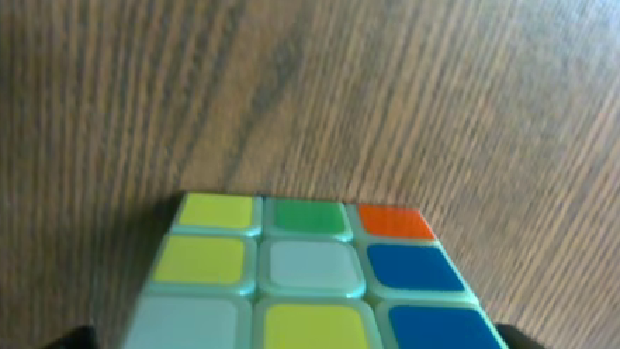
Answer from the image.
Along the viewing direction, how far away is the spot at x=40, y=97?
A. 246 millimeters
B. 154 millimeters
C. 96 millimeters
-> C
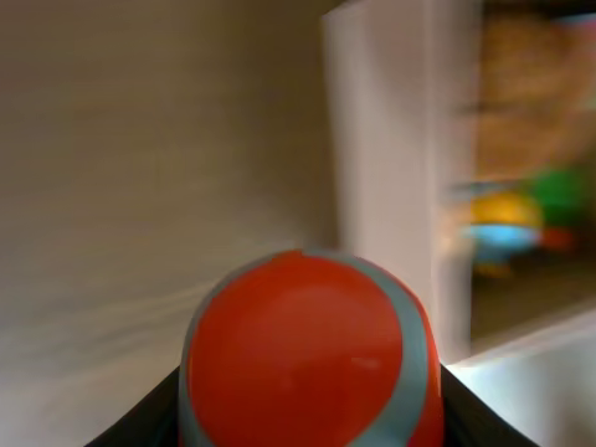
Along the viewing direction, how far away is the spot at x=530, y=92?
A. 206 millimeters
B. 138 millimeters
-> A
